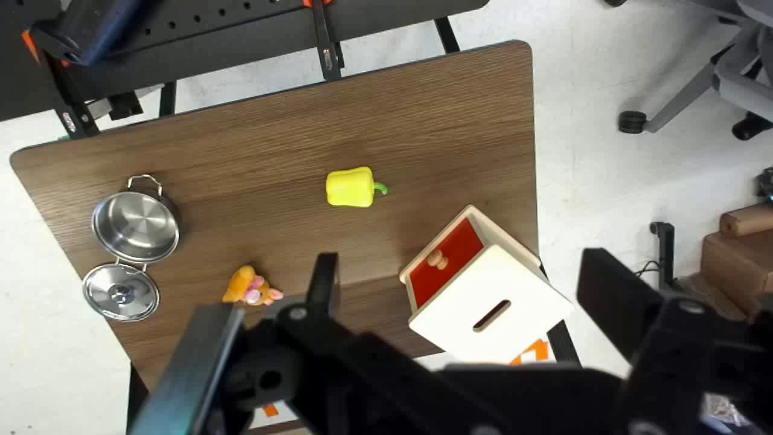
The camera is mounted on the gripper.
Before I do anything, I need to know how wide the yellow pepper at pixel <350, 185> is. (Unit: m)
0.047 m
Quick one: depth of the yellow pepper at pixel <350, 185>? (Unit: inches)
21.2 in
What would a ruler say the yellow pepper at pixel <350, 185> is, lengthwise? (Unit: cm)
7.5 cm
